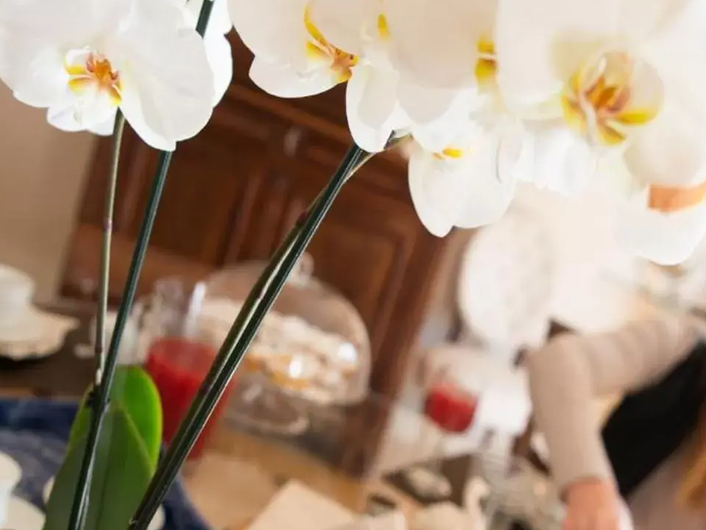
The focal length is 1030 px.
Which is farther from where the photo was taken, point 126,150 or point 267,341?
point 126,150

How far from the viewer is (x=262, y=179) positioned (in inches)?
129

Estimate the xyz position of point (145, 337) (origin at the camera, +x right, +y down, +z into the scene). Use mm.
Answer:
(-263, 94, 1334)

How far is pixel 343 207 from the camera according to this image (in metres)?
3.18

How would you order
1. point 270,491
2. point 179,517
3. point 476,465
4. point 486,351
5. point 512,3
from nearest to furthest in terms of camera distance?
point 512,3 < point 179,517 < point 270,491 < point 476,465 < point 486,351

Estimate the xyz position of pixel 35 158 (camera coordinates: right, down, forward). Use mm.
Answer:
(-1150, -380, 3893)

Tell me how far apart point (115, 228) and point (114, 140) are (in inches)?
122

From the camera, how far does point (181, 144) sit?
332 cm

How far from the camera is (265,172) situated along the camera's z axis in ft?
10.8

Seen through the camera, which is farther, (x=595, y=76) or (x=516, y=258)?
(x=516, y=258)

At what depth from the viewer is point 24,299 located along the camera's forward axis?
1427 mm

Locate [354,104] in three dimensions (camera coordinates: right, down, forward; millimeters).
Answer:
(1, -57, 379)

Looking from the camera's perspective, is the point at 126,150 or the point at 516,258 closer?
the point at 126,150

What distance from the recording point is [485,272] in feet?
12.7

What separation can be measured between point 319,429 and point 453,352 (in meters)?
2.15

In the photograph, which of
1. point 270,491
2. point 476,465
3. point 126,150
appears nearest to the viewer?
point 270,491

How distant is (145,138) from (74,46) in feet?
0.14

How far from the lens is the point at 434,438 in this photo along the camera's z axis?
1.68m

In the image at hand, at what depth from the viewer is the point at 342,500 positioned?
1266 mm

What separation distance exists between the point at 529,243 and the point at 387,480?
2.66 meters

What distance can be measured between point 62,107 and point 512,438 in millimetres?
2949

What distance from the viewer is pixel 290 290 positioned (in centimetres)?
180
